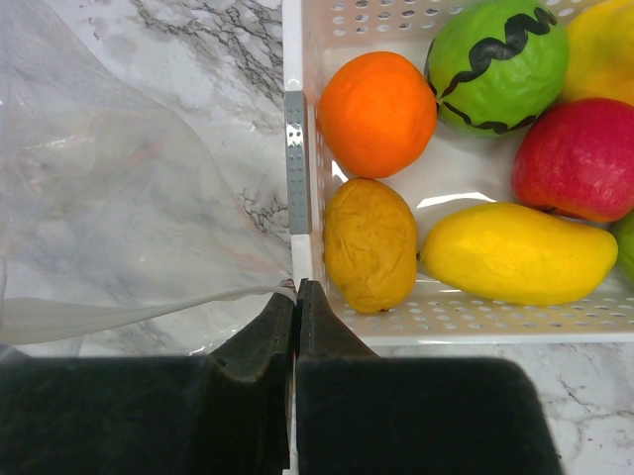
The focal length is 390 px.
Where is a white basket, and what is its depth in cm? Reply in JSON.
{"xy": [461, 172], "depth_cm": 28.8}
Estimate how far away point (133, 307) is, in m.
0.32
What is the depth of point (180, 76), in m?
0.30
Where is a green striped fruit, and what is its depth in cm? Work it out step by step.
Location: (496, 64)
Edge pixels: (425, 67), (566, 67)
Size in the image = 566 - 425 = 141 px
Real size ≈ 7.6 cm
Depth = focal length × real size / size in the image = 390 × 7.6 / 141 = 21.0 cm
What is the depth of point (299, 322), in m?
0.10
